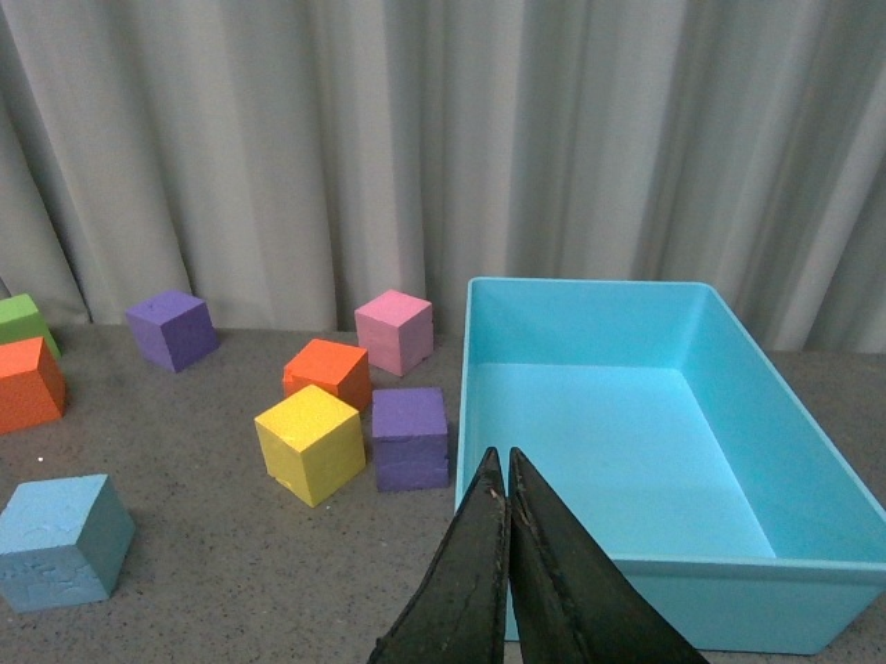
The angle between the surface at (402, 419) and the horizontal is 1°.
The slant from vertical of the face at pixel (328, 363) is 89°.
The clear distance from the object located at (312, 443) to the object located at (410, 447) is 1.0cm.
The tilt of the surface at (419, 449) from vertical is 1°.
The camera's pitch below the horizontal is 30°.
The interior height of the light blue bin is 9.8cm.
